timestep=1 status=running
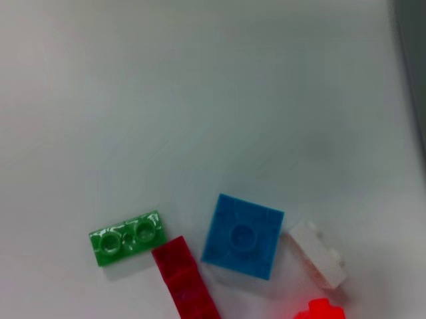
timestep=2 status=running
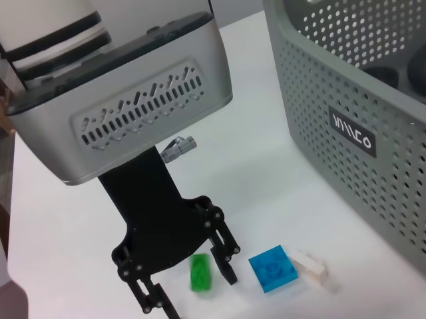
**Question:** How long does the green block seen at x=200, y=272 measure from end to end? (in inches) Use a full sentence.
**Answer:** The span of the green block seen at x=200, y=272 along its longest direction is 1.4 inches.

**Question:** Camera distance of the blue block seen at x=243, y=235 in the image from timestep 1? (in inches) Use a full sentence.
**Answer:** The blue block seen at x=243, y=235 in the image from timestep 1 sits 7.3 inches from the camera.

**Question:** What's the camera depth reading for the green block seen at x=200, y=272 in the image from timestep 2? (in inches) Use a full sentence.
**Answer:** The camera is separated from the green block seen at x=200, y=272 in the image from timestep 2 by 13.8 inches.

